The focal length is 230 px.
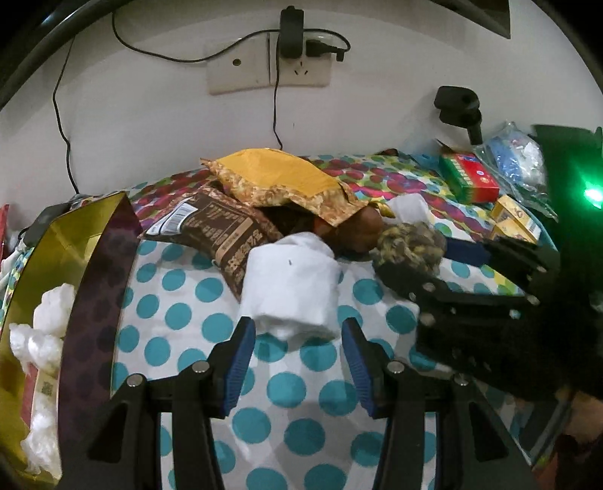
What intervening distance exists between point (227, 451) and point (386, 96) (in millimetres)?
458

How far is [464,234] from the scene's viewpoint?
0.709 feet

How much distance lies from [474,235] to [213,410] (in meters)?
0.304

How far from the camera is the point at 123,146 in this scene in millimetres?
260

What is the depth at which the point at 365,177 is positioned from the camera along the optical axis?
0.295 metres

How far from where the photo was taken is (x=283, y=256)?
0.443 ft

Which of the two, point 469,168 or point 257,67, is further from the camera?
point 469,168

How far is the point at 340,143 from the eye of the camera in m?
0.340

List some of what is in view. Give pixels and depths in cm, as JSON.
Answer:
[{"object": "yellow snack bag", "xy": [279, 181], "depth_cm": 16.6}, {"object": "ball", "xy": [411, 245], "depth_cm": 14.9}, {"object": "rolled white cloth", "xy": [290, 287], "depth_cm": 12.6}]

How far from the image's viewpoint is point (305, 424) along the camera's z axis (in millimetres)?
113

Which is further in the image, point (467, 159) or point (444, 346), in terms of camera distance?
point (467, 159)

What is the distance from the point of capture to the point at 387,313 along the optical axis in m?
0.163

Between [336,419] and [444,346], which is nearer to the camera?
[444,346]

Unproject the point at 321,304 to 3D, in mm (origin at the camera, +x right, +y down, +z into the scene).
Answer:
(14, 25, 127)

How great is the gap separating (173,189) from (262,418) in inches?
12.15

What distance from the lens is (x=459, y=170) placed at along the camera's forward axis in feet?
0.888

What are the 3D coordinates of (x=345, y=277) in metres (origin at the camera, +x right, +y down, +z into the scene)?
(0.040, 0.015, 0.186)

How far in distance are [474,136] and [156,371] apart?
1.823 feet
